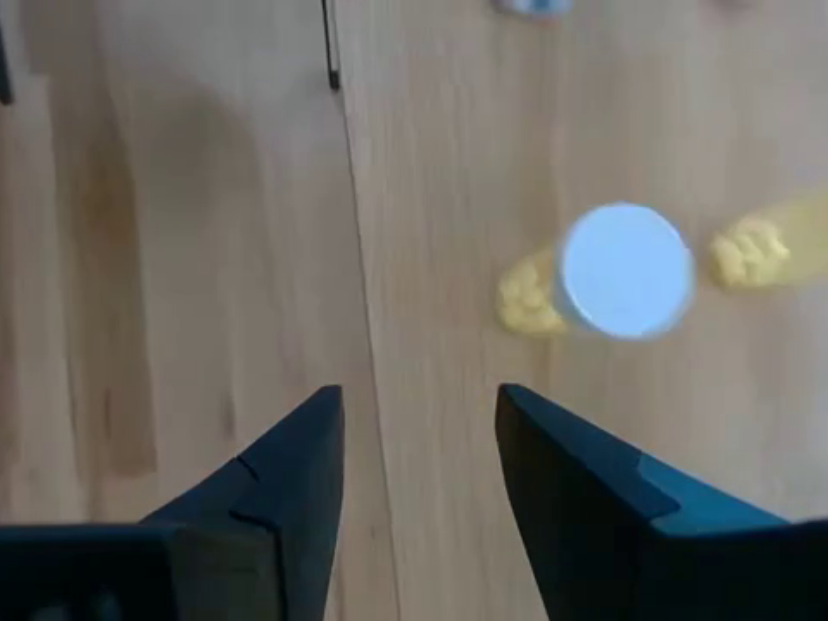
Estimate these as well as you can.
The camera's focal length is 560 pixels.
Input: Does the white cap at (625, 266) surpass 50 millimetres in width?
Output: No
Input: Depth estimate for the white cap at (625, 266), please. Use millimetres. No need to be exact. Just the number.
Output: 106
